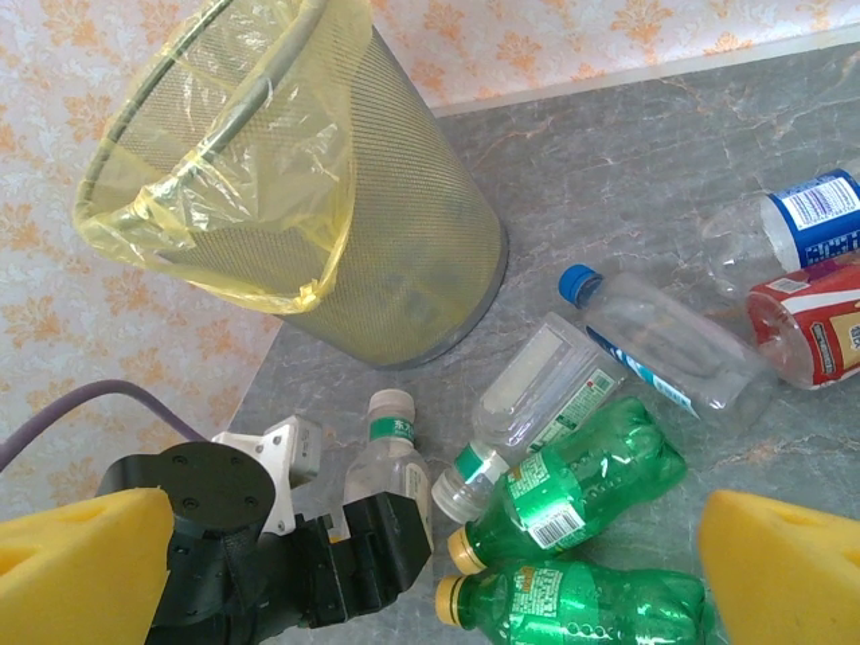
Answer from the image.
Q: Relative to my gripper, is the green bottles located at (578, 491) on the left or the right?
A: Right
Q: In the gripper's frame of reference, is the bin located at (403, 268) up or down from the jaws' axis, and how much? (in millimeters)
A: Down 71 mm
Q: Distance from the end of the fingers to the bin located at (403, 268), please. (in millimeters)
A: 323 mm
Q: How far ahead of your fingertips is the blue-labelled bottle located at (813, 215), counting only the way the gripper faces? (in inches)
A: 9.4 in
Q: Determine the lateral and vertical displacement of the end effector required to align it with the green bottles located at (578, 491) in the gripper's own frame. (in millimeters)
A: Right 85 mm, down 156 mm
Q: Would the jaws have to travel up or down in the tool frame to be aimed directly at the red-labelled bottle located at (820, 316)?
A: Down
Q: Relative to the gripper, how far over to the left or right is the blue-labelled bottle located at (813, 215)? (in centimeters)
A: Right 22.5 cm
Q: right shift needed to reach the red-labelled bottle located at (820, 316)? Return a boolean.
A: True
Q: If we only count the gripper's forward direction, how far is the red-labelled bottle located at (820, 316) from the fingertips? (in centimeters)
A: 17.7 cm
